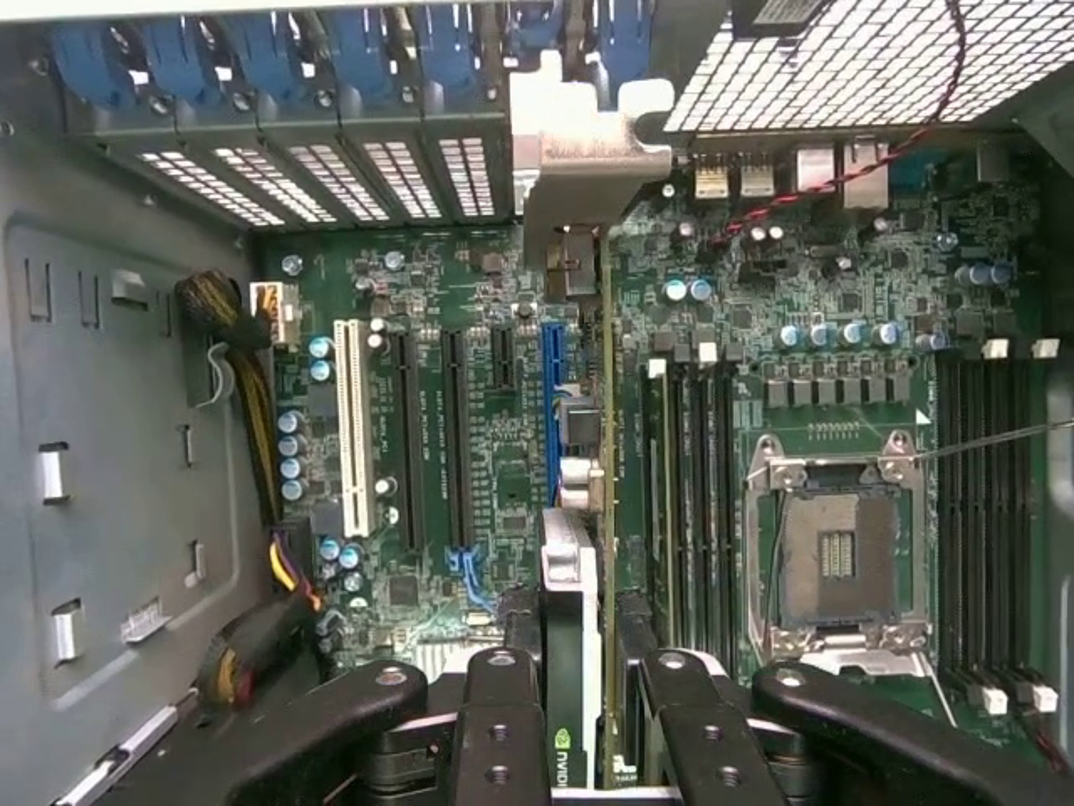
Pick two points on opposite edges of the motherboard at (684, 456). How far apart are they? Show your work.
Actual size ≈ 31.8 cm
Opposite edges: (280, 451), (1042, 462)
Size in the image = √((1042 - 280)² + (462 - 451)²) = 762 px
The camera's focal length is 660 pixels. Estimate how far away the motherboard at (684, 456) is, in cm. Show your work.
Distance from the camera = focal length × actual size / size in the image = 660 × 31.8 / 762 = 27.5 cm
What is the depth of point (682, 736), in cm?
8.4
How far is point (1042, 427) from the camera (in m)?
0.277
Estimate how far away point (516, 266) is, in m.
0.271
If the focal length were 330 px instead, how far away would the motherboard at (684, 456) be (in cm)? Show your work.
Distance from the camera = focal length × actual size / size in the image = 330 × 31.8 / 762 = 13.8 cm
